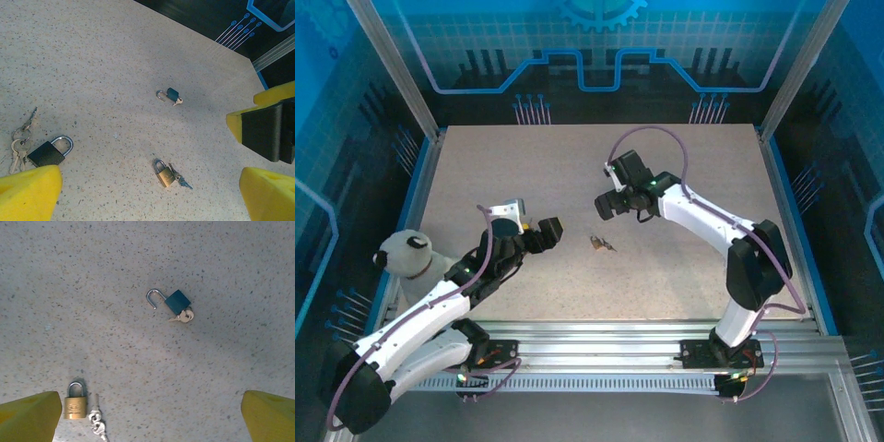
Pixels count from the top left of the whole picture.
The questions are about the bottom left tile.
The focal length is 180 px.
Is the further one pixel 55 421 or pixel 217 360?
pixel 217 360

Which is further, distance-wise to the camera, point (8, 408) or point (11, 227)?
point (11, 227)

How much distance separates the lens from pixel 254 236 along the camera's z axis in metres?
0.26

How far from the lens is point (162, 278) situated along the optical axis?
244 millimetres

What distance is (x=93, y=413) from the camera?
217 millimetres

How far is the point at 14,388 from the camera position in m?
0.22

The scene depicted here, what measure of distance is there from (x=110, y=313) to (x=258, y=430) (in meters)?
0.20

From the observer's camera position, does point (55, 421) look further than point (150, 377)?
No

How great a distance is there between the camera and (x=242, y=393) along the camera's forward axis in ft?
0.74

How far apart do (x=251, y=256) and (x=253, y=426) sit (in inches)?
9.71

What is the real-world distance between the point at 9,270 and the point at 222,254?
29.3 centimetres

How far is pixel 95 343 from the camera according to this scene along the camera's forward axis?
9.04 inches

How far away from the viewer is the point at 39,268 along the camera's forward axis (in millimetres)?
242

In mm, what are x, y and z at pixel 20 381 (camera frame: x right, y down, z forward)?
(-158, 59, 221)

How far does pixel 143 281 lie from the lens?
0.797 ft

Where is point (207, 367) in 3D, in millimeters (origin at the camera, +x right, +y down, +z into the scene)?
(75, 44, 229)

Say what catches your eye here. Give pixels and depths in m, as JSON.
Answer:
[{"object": "blue padlock", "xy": [173, 303], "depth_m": 0.230}, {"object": "key", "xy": [184, 316], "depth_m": 0.231}]

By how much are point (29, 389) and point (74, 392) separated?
0.180 feet
